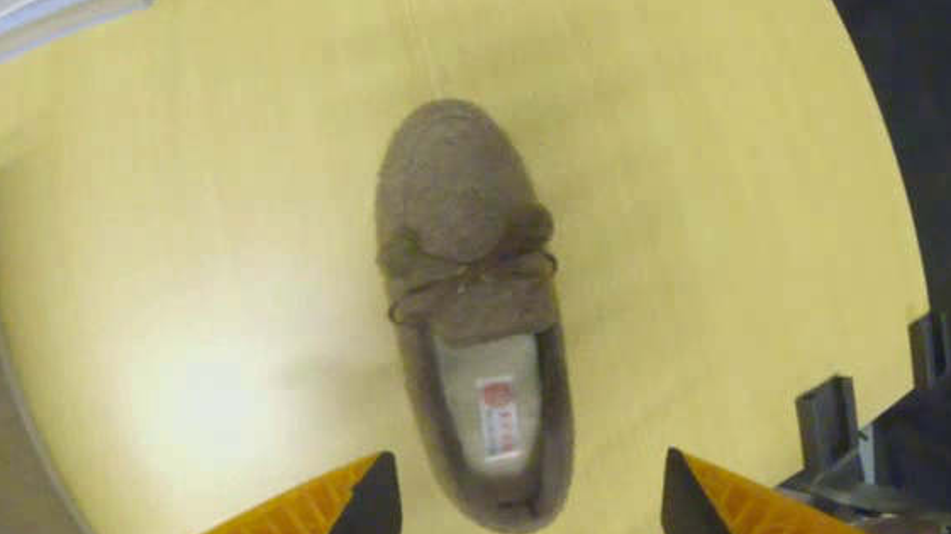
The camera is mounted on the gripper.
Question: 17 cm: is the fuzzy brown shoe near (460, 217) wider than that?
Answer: no

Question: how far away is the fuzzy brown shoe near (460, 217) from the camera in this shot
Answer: roughly 23.7 cm

